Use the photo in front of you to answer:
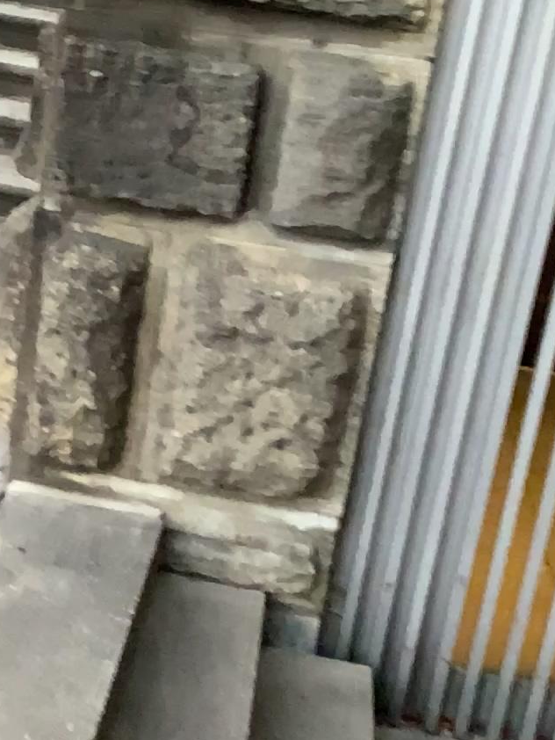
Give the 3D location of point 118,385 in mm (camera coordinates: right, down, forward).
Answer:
(-379, 38, 3328)

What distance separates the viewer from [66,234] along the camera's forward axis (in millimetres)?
3266

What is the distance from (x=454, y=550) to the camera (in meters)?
3.62

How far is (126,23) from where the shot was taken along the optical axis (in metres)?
3.10

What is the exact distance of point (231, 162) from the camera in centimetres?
317

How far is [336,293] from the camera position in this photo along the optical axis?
3.22 metres

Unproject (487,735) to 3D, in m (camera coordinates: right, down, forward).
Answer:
(0.55, 0.95, 3.71)

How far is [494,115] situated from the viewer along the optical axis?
3.24 m

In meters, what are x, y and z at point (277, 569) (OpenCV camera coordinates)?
(0.00, 0.50, 3.52)

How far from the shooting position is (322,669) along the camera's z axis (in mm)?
3480

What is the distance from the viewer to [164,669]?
3050mm

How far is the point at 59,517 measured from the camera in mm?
3349
